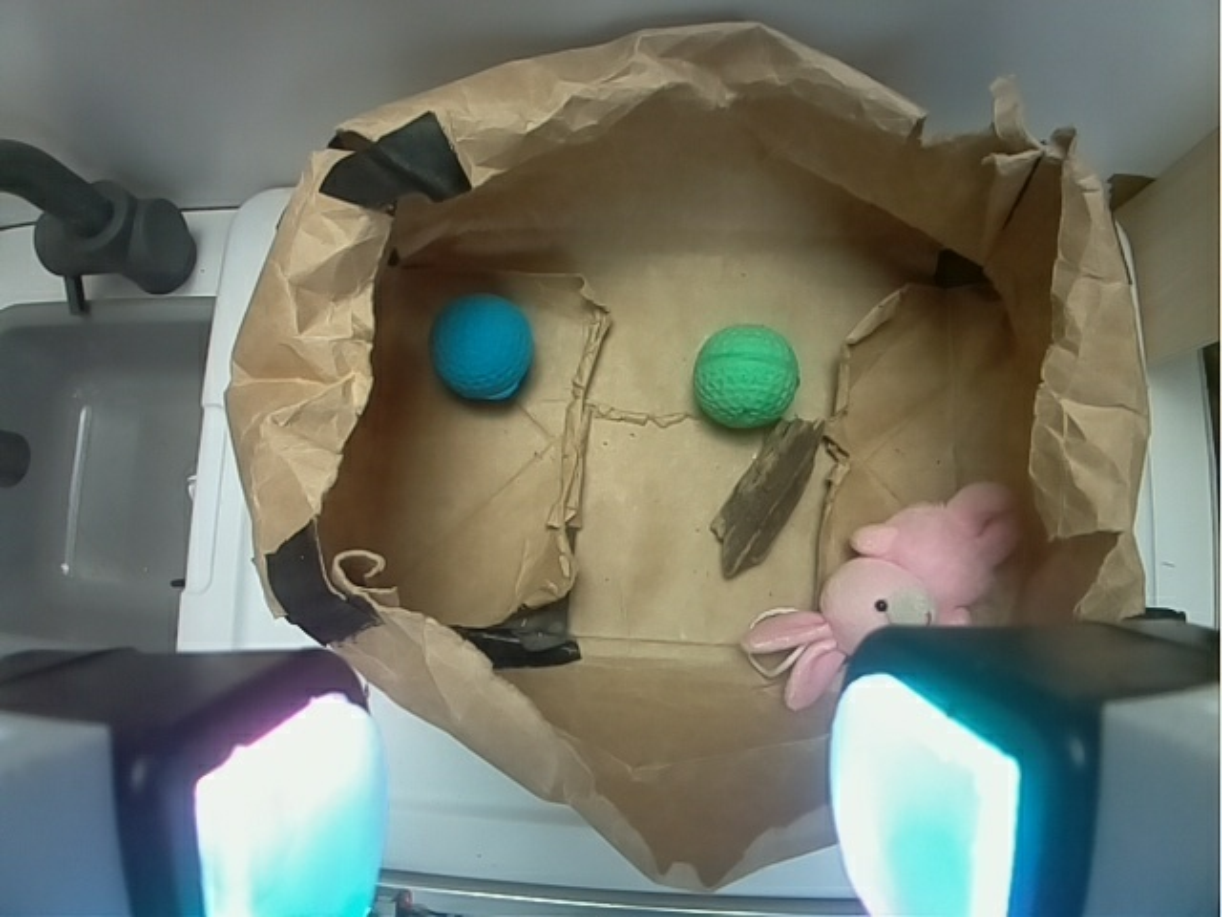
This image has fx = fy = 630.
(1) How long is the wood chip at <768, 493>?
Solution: approx. 6.9 cm
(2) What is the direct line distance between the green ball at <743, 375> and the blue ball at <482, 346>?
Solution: approx. 10.0 cm
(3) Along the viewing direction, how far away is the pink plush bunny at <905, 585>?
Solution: approx. 22.1 cm
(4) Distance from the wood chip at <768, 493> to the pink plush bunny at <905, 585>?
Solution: approx. 6.0 cm
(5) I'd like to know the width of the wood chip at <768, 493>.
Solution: approx. 2.4 cm
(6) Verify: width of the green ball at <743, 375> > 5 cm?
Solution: no
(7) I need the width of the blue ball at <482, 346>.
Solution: approx. 3.9 cm
